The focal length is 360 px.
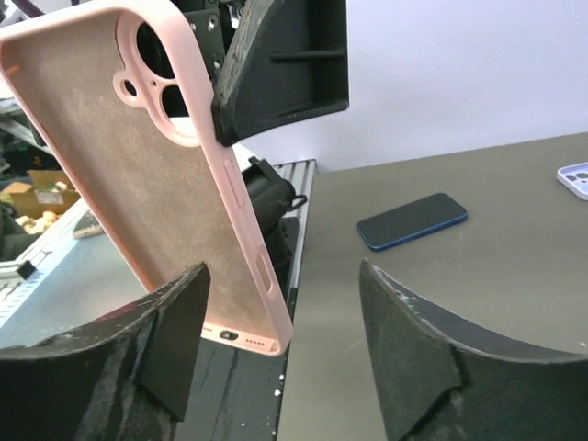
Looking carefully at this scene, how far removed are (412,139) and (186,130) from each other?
25.96 inches

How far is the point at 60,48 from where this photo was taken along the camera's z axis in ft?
0.353

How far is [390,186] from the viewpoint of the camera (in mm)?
618

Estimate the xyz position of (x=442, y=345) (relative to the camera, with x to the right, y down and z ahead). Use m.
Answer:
(0.030, 0.025, 0.073)

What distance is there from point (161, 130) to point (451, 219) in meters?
0.466

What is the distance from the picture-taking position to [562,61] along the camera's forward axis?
586 mm

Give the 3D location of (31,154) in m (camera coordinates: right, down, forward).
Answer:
(-1.974, -0.517, 2.679)

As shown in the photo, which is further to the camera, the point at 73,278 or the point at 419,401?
the point at 73,278

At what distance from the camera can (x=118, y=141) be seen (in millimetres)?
126

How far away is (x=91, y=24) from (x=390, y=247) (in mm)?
447

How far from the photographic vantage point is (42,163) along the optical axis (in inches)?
105.34

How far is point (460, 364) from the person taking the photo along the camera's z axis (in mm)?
65

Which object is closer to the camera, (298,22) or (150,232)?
(298,22)

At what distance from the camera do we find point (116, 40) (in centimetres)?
10.0

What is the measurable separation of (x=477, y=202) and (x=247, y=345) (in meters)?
0.465

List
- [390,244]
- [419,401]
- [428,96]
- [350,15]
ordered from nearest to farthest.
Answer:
[419,401] → [390,244] → [350,15] → [428,96]

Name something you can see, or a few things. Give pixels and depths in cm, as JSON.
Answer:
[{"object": "dark blue phone", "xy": [413, 220], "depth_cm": 51.6}]

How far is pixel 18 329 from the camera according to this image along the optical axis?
1.746 ft
